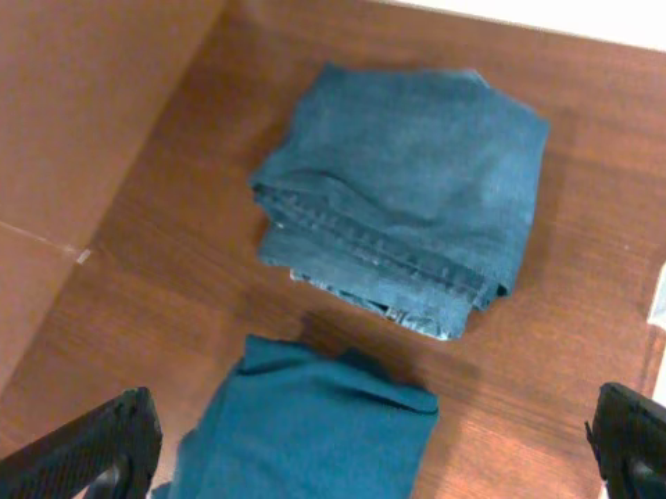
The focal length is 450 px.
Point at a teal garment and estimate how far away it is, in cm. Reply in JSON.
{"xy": [312, 430], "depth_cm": 37.0}
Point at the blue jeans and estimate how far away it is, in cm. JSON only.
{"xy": [396, 185], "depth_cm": 42.1}
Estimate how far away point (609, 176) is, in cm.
44.2
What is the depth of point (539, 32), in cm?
50.9
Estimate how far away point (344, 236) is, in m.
0.422
